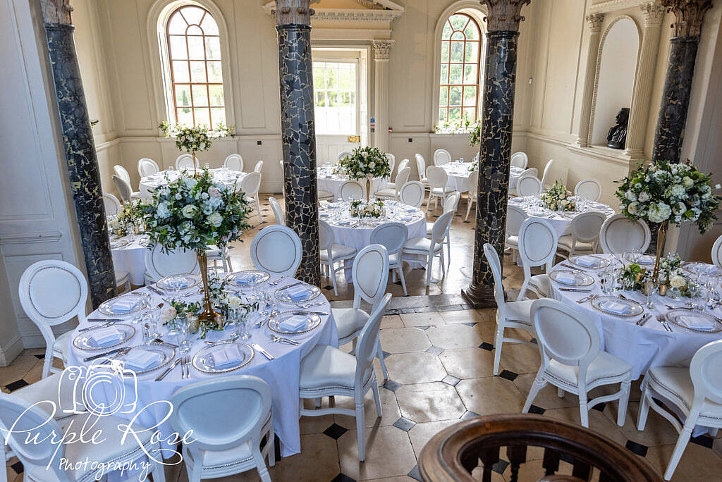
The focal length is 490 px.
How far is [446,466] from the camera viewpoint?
0.92m

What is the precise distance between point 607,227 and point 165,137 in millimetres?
8243

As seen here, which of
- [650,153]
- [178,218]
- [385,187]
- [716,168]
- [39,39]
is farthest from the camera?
[385,187]

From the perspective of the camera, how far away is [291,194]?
4746 millimetres

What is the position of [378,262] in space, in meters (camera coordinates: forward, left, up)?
(3.77, -0.14, -0.17)

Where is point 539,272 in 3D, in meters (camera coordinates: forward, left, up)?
(6.38, -2.32, -0.41)

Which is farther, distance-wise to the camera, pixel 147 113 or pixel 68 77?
pixel 147 113

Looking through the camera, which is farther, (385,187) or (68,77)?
(385,187)

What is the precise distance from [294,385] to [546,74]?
9.09 metres

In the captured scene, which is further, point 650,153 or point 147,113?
point 147,113

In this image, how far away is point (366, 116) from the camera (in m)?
10.5

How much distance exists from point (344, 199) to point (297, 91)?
268 cm

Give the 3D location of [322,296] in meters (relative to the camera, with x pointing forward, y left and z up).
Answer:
(3.61, 0.28, -0.41)

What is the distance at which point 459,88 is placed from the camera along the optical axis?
1085 cm

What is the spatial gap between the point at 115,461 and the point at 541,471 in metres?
2.44

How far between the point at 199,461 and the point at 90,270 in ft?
9.06

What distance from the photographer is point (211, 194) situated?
2881mm

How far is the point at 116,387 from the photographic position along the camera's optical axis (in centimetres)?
265

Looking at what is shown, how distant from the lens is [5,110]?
394cm

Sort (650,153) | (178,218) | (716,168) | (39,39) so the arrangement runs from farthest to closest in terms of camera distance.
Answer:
(650,153)
(716,168)
(39,39)
(178,218)

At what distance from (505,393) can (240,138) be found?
7.96 metres

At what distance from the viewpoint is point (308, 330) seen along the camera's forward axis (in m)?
3.07

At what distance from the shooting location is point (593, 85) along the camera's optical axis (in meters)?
8.46
